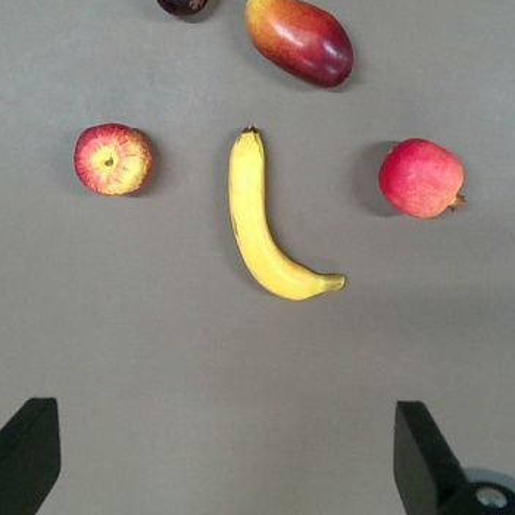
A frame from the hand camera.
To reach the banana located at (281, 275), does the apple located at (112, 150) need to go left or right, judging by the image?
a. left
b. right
b
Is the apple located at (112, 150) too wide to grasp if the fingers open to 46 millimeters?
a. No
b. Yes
b
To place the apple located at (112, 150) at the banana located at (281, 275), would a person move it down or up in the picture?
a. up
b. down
b
